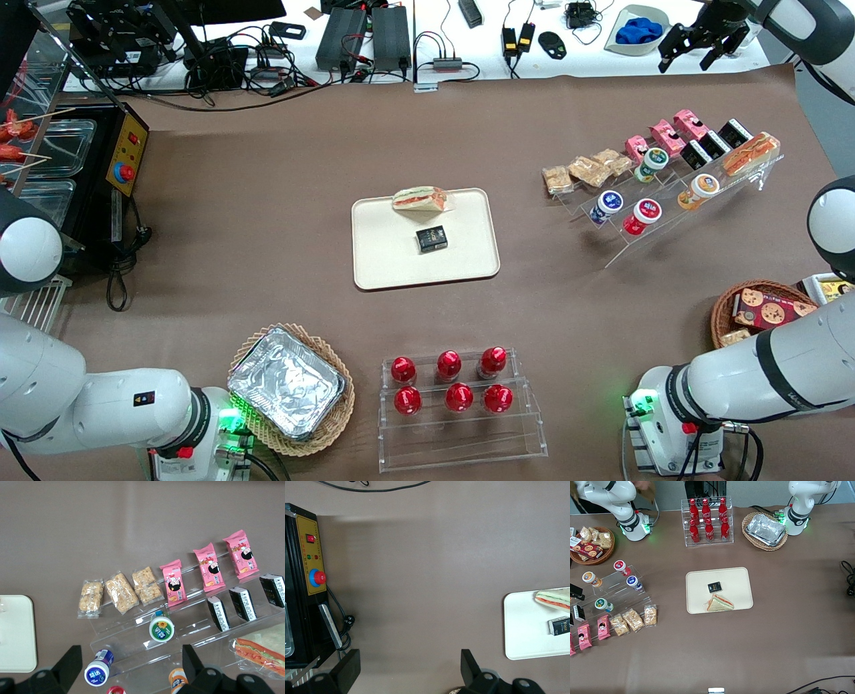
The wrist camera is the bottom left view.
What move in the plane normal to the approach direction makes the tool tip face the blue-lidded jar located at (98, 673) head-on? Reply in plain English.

Needs 10 centimeters to the left and 17 centimeters down to point at the blue-lidded jar located at (98, 673).

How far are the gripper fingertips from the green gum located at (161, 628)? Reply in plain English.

23 centimeters.

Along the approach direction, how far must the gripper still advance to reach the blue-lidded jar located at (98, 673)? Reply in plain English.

That'd be 22 centimeters.

